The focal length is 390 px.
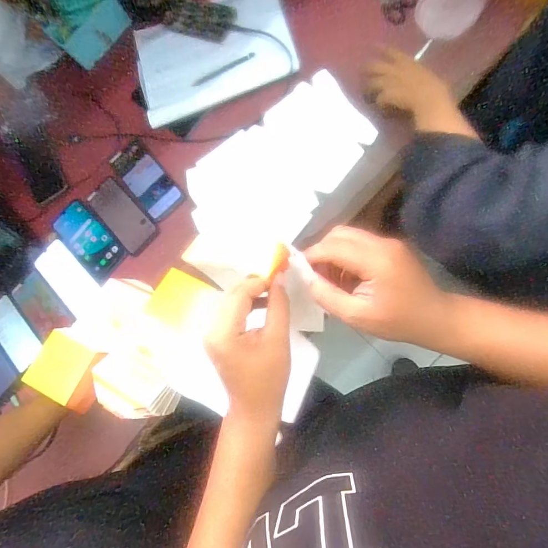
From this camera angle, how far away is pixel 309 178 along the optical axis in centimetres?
66.8

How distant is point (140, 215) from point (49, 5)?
0.435m

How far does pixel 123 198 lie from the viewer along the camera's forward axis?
758 mm

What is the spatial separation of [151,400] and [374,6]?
0.812 m

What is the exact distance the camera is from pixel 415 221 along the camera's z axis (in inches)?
18.26

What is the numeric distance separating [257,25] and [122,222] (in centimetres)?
45.3

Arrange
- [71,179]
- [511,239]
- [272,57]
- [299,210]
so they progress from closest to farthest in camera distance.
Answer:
[511,239], [299,210], [272,57], [71,179]

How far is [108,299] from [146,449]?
27.7 centimetres

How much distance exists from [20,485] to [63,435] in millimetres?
108

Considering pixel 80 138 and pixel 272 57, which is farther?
pixel 80 138

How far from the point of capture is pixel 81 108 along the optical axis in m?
0.815

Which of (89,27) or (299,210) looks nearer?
(299,210)

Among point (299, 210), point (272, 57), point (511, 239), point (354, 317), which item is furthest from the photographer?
point (272, 57)

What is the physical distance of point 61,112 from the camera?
32.14 inches

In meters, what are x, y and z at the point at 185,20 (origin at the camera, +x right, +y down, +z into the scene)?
(-0.176, -0.504, 0.768)

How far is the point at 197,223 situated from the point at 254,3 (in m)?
0.436

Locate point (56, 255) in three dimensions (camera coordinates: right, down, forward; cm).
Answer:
(-43.4, -3.6, 77.3)

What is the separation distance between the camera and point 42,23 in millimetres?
767

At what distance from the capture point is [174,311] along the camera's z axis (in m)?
0.645

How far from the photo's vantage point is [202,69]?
747 mm

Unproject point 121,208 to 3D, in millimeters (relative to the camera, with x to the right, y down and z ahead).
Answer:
(-299, -128, 755)

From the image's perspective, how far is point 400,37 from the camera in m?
0.753

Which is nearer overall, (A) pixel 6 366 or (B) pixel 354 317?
(B) pixel 354 317
